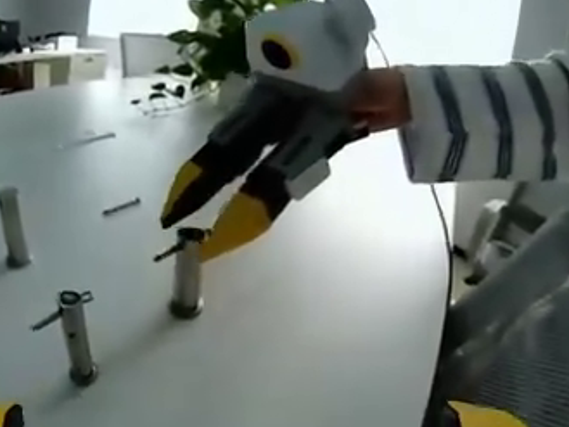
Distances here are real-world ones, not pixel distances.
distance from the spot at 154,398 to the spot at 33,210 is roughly 10 inches
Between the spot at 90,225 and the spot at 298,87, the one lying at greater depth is the spot at 90,225.
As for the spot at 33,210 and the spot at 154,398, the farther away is the spot at 33,210.
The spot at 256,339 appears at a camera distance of 10 inches.
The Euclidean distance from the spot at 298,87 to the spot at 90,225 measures 9 inches.
